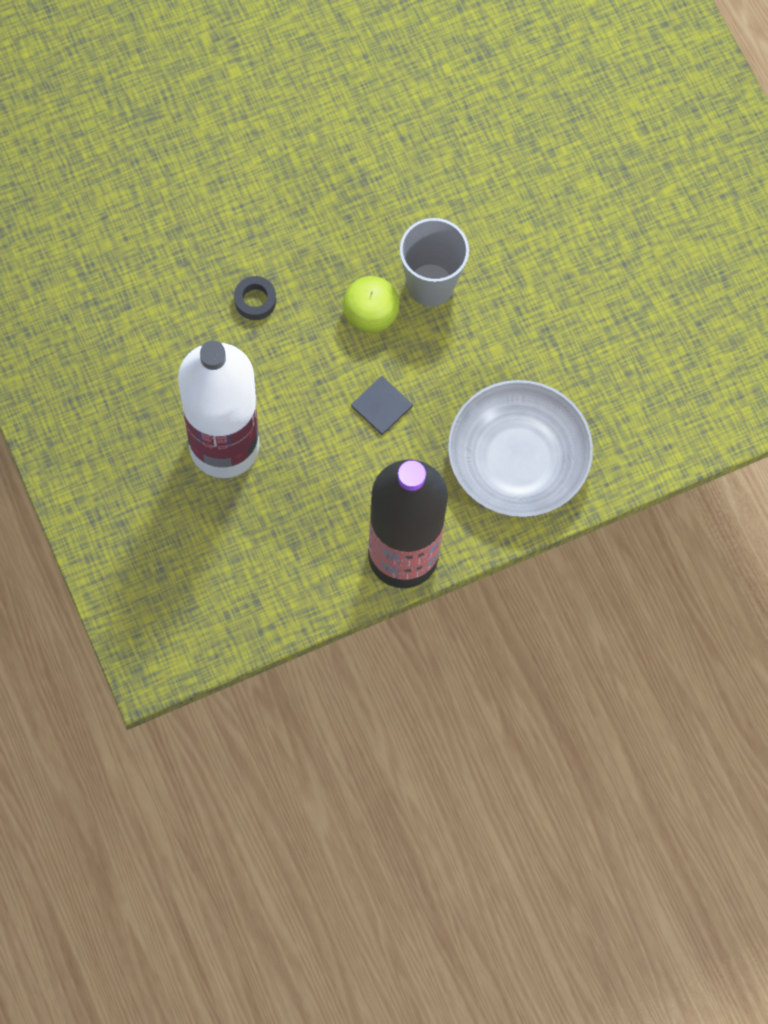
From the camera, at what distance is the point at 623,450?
2925 millimetres

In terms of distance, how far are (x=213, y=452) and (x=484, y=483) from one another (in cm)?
34.6

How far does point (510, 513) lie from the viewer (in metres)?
2.854

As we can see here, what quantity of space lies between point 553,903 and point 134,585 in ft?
3.394

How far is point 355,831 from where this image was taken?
357.9 cm

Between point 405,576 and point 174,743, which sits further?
point 174,743

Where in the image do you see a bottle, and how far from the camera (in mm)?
(406,523), 2631 mm

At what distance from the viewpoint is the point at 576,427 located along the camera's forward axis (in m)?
2.905

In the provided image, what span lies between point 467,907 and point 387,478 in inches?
44.45

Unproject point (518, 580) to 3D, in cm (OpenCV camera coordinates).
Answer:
(21.6, 11.0, 371.0)

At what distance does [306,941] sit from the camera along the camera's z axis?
11.567 ft

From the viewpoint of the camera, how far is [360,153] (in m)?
3.044

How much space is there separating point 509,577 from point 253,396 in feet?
3.535

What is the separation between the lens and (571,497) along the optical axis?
2.863m

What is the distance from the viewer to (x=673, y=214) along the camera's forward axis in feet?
9.933

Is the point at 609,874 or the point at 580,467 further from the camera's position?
the point at 609,874

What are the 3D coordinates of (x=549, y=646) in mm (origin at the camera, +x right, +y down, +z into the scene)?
(263, 214, 3678)

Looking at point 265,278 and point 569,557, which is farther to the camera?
point 569,557
